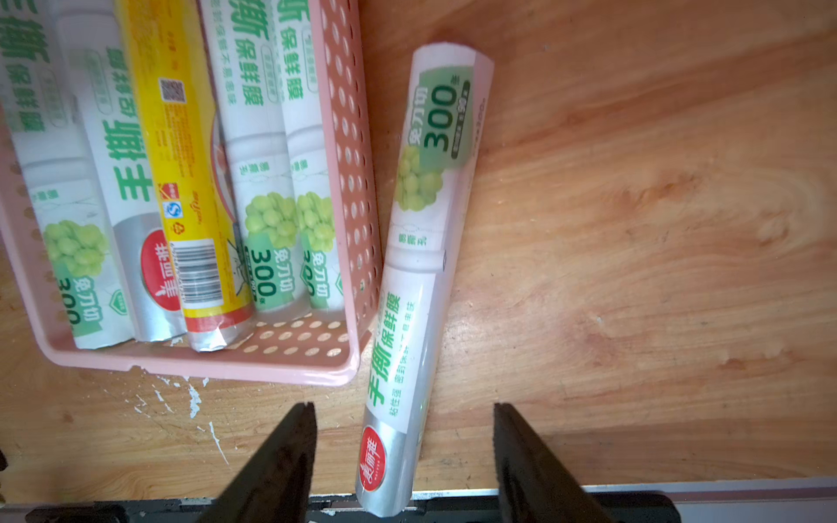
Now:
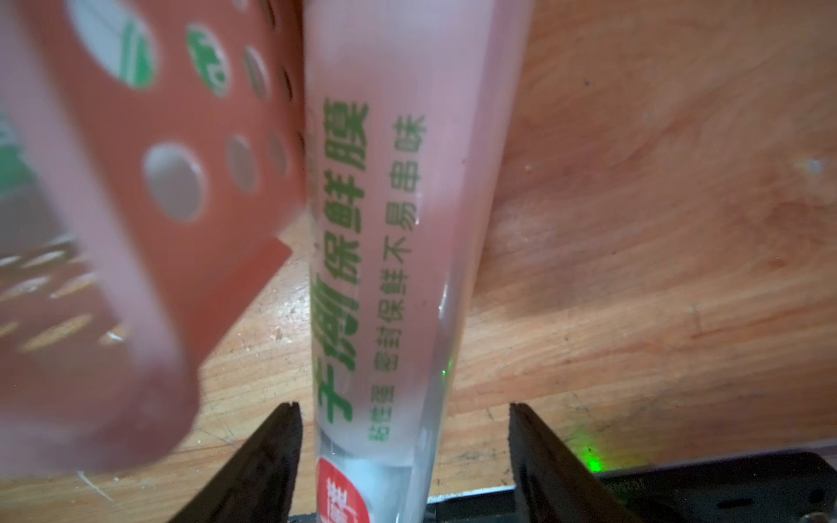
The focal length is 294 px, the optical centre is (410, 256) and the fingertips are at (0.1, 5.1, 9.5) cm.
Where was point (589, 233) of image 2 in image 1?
[501, 336]
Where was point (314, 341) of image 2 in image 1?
[372, 369]
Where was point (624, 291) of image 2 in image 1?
[523, 368]
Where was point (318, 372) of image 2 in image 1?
[372, 381]
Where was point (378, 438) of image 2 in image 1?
[393, 414]
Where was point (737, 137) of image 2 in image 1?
[561, 302]
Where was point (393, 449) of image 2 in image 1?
[399, 421]
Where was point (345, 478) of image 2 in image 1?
[377, 436]
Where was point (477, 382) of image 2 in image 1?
[449, 411]
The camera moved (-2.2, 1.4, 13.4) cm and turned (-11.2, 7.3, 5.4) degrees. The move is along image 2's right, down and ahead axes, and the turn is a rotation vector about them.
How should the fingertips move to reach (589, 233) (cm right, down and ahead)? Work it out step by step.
Match in image 1: (501, 336)
Lens distortion: small
With the camera's turn undone = (501, 336) rotated by (11.2, -7.3, -5.4) degrees = (463, 269)
Parallax in x = 463 - 589 = -126 px
Pixels from centre = 463 - 410 = 53 px
Depth = (focal length * move right - pixels from centre * move ahead) / parallax = (294 * (-2.2) - 53 * 13.4) / (-126) = (-646.8 - 710.2) / (-126) = -1357 / (-126) = 10.8 cm
Right of the camera = (x - centre x) * depth / focal length = (589 - 410) * 10.8 / 294 = 6.6 cm
Down from the camera = (y - centre y) * depth / focal length = (233 - 256) * 10.8 / 294 = -0.8 cm
Offset = (right, down, depth) - fingertips = (6.6, -0.8, 10.8) - (0.1, 5.1, 9.5) = (6.5, -5.9, 1.3) cm
Between the fingers? no
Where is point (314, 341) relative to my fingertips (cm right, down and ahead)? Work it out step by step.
Match in image 1: (372, 369)
Lens distortion: small
With the camera's turn undone = (372, 369) rotated by (11.2, -7.3, -5.4) degrees = (344, 313)
Parallax in x = 344 - 314 = 30 px
Pixels from centre = 344 - 410 = -66 px
Depth = (focal length * move right - pixels from centre * move ahead) / parallax = (294 * (-2.2) - (-66) * 13.4) / 30 = (-646.8 - (-884.4)) / 30 = 237.6 / 30 = 7.9 cm
Right of the camera: about -2.6 cm
Down from the camera: about 2.1 cm
Offset = (right, down, depth) - fingertips = (-2.6, 2.1, 7.9) - (0.1, 5.1, 9.5) = (-2.7, -3.0, -1.6) cm
Between the fingers? no
